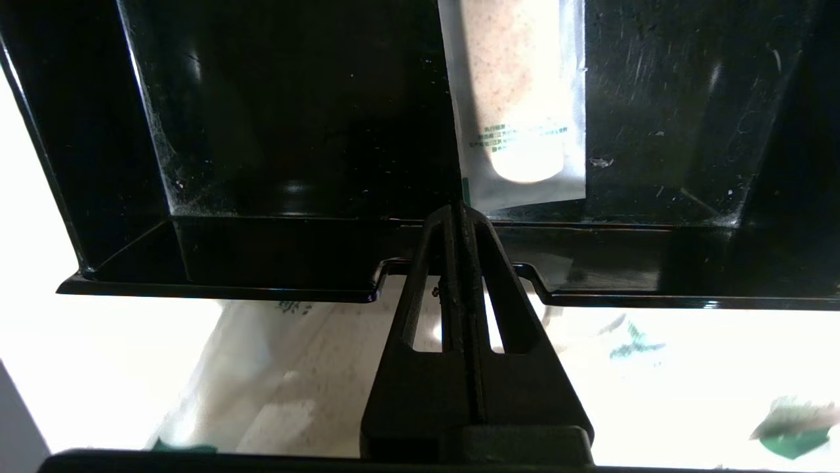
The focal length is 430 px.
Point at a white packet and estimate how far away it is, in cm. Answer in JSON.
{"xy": [512, 38], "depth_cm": 11.7}
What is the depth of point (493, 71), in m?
0.120
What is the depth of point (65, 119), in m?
0.105
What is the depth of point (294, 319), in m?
0.174
